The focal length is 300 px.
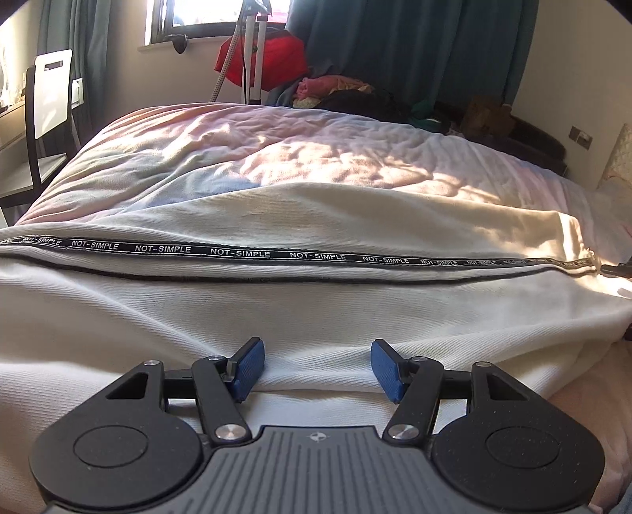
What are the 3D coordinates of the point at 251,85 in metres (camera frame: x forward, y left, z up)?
(1.114, 0.316, 0.861)

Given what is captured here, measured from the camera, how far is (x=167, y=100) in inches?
51.81

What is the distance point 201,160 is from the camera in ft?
1.245

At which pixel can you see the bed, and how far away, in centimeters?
(277, 158), 42.4 centimeters

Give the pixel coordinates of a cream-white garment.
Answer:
(316, 308)

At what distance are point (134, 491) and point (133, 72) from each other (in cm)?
194.2

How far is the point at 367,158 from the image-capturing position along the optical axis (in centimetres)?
47.9

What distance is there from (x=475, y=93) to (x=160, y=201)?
2.056m

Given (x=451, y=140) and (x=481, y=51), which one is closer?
(x=451, y=140)

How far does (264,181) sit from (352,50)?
144.2 centimetres

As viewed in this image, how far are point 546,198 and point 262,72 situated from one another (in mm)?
1207

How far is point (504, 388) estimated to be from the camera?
3.09 inches

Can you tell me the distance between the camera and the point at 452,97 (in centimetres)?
151.5

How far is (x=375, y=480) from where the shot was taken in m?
0.046

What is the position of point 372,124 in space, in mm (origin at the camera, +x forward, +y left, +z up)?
(625, -122, 354)

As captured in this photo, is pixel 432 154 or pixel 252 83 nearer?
pixel 432 154

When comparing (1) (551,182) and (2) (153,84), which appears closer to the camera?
(1) (551,182)

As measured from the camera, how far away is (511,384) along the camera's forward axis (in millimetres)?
78

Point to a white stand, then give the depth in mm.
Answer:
(253, 51), 893 mm

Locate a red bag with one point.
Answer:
(273, 55)

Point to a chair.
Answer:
[44,119]

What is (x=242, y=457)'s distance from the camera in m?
0.052
